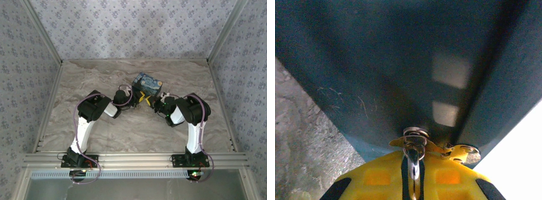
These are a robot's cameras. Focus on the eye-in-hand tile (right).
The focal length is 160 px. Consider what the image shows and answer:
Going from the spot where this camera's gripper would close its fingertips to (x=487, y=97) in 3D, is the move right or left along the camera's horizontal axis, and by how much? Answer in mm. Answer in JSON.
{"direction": "right", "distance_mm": 22}

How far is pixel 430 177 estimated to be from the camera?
0.064 m

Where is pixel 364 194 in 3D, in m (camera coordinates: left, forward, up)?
(0.016, 0.057, -0.033)

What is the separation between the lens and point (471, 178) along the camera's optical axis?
62 mm

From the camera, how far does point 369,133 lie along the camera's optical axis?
82mm

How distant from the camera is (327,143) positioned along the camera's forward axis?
80 millimetres

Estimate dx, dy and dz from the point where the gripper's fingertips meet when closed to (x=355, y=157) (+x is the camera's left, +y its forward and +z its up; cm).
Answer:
(4.0, 2.1, -0.5)

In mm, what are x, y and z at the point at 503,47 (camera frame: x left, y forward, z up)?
(-21, 37, 12)

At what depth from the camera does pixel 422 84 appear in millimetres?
50

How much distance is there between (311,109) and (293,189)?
32 millimetres

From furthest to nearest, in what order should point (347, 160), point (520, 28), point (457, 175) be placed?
point (347, 160) → point (457, 175) → point (520, 28)

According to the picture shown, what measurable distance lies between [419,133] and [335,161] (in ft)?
0.177

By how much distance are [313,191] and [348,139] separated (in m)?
0.030

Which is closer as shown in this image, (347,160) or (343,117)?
(343,117)

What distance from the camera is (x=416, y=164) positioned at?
6.5 centimetres

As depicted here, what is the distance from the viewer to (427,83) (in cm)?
4.9

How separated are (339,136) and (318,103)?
2.9cm

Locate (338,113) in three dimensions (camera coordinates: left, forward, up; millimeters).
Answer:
(32, 72, -6)

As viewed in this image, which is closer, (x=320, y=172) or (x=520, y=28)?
(x=520, y=28)

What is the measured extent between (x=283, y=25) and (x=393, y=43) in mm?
29

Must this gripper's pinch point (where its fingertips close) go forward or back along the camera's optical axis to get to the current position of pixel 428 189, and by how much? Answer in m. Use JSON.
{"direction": "back", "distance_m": 0.035}

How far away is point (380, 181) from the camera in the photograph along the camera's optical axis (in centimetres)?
7.0

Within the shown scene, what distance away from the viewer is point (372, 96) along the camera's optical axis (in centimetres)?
5.8

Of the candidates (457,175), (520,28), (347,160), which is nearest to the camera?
(520,28)

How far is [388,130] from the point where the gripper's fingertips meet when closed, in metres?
0.029

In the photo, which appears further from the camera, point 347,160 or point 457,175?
point 347,160

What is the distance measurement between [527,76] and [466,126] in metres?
0.027
